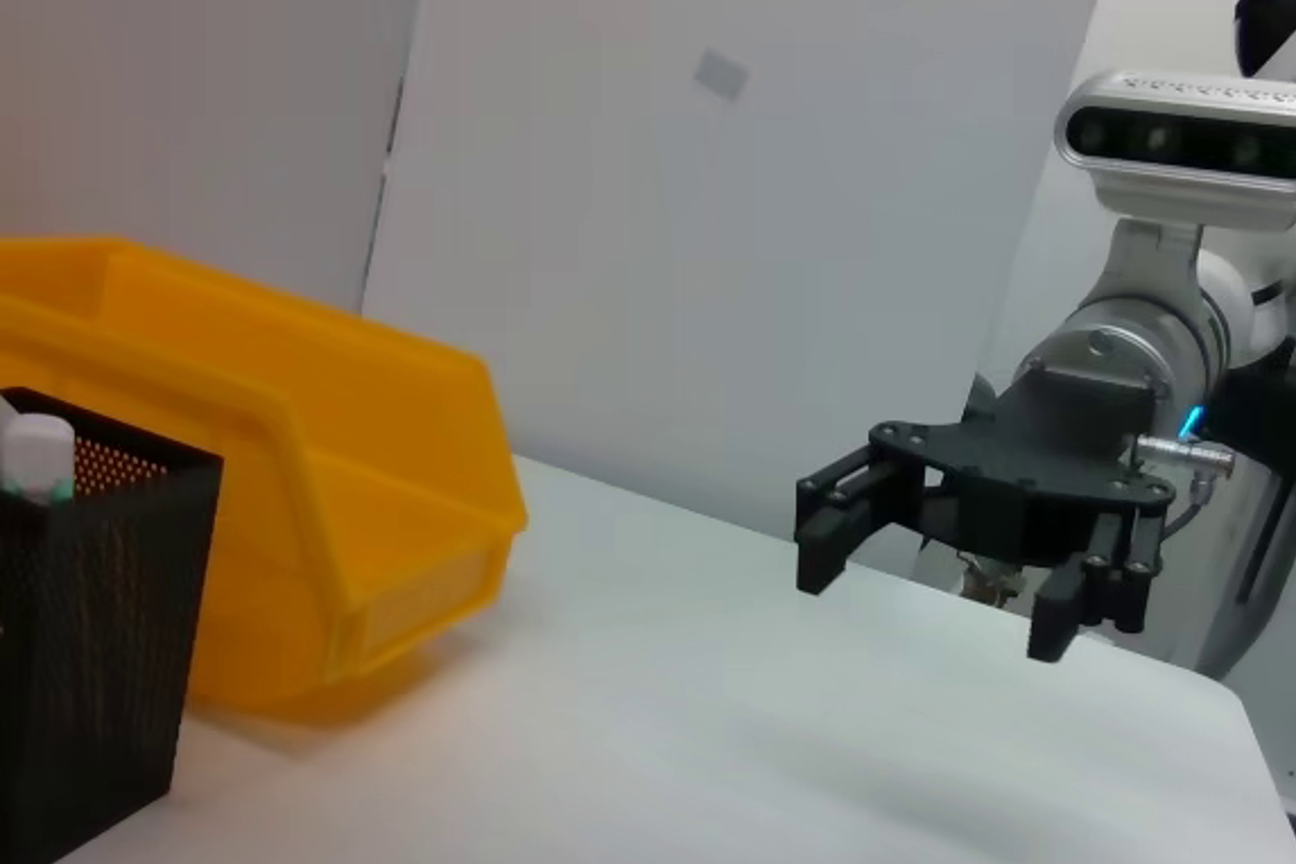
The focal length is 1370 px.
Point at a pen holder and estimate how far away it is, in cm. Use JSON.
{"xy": [102, 571], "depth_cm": 35.4}
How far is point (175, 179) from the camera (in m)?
0.677
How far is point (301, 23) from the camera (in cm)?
74.2
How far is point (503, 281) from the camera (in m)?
0.879
